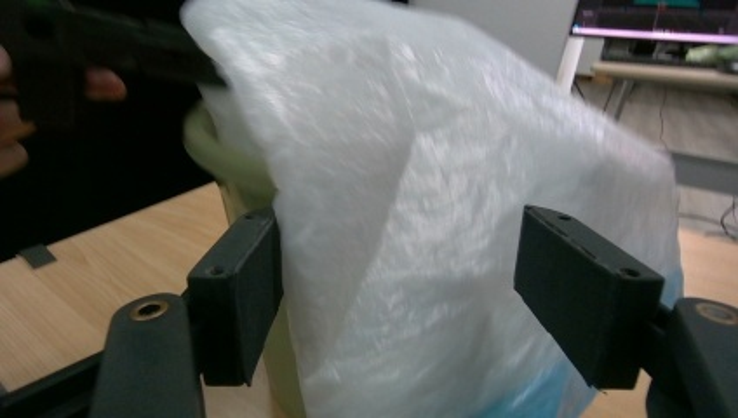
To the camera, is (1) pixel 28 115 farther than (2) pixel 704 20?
No

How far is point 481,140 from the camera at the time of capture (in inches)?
6.14

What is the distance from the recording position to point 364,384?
0.382 feet

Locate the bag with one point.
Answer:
(418, 175)

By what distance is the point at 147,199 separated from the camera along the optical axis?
1.205 metres

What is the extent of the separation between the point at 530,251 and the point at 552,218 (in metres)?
0.012

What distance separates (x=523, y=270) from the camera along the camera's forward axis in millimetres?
107

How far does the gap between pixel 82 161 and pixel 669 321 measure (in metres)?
1.269

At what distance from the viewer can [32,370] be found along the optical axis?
281mm

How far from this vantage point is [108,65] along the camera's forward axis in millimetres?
156

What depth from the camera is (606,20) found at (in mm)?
1528

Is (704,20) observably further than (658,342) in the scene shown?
Yes

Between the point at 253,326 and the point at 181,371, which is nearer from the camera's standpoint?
the point at 181,371

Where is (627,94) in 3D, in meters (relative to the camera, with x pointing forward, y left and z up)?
(1.596, -1.102, 0.482)

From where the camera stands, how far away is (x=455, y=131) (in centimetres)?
15.5

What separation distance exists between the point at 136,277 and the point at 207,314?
1.232 ft

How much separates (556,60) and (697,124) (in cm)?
299.6

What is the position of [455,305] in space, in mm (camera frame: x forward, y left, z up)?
(130, -30, -33)
